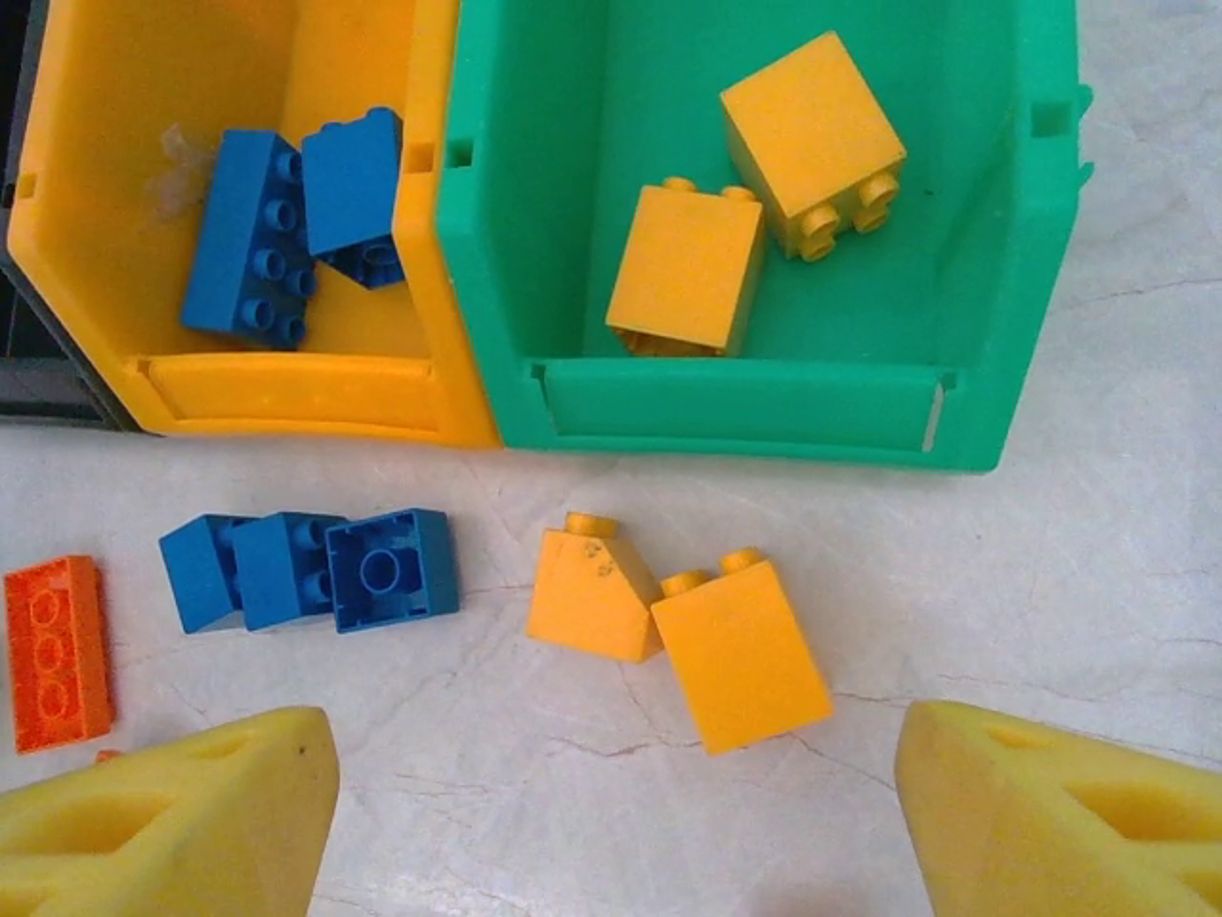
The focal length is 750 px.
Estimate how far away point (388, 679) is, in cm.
23.7
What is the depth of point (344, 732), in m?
0.239
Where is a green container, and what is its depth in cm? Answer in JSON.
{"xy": [888, 348], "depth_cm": 20.3}
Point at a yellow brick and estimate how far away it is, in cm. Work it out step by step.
Location: (745, 667)
Endpoints: (711, 580), (772, 734)
Size in the image = sqrt((772 - 711)^2 + (734 - 580)^2) = 166 px
Actual size ≈ 3.8 cm
Depth = focal length * actual size / size in the image = 750 * 3.8 / 166 = 17.2 cm
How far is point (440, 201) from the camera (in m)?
0.157
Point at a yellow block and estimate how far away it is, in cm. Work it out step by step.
Location: (816, 148)
Endpoints: (769, 67), (862, 232)
Size in the image = sqrt((862 - 769)^2 + (232 - 67)^2) = 189 px
Actual size ≈ 4.9 cm
Depth = focal length * actual size / size in the image = 750 * 4.9 / 189 = 19.4 cm
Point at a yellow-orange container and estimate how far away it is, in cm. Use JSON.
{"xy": [142, 86], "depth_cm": 21.2}
